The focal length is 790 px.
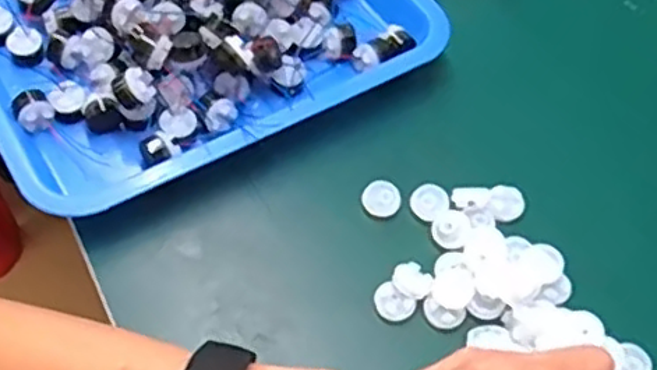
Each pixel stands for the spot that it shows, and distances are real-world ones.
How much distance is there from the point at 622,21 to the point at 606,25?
0.045 ft

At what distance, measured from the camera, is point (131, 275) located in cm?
42.5

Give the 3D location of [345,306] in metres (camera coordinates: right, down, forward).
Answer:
(0.008, 0.065, 0.427)

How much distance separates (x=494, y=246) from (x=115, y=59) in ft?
0.825

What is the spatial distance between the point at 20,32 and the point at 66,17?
0.103 feet

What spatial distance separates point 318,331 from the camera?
1.375 feet

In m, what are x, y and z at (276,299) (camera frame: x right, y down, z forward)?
(-0.028, 0.061, 0.423)

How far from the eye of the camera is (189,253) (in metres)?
0.432

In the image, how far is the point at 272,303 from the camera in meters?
0.422

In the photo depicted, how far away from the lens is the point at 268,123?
1.491 ft

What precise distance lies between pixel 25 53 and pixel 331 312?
0.256m

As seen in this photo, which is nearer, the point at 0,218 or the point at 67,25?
the point at 67,25

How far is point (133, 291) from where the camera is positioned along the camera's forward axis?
0.424m

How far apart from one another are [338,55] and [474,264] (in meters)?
0.166

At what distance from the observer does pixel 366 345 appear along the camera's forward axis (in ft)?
1.381

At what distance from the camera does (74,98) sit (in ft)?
1.530

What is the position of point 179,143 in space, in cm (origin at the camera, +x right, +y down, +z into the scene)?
(-8.8, -2.5, 45.9)

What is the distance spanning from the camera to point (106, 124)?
1.529 feet
